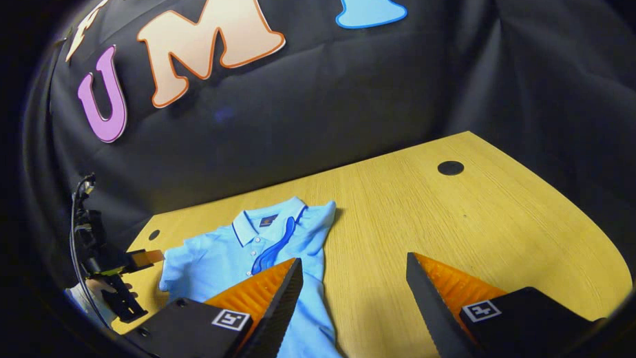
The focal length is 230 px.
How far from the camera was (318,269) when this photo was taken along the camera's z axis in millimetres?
287

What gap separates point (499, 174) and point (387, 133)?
28.4 centimetres

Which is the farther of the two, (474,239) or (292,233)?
(292,233)

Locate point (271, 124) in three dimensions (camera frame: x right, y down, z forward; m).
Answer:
(-0.107, -0.136, 0.473)

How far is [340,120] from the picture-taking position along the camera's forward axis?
1.566 feet

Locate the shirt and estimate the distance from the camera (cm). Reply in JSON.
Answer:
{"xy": [218, 257], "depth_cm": 37.1}

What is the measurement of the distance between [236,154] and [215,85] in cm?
19.5

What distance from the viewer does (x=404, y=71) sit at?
419 mm

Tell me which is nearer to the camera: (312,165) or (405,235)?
(405,235)

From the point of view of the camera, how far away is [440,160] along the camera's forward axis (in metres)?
0.417

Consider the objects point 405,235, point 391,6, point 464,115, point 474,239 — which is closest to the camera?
point 474,239

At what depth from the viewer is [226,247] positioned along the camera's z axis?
15.44 inches

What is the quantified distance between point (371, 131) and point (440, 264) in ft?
1.422

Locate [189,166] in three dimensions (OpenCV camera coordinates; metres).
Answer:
(-0.349, -0.032, 0.522)

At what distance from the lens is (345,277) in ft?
0.870

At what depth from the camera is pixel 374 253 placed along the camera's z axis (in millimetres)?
286

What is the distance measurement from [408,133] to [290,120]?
0.291 metres

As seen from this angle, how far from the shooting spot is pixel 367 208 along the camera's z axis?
0.375m
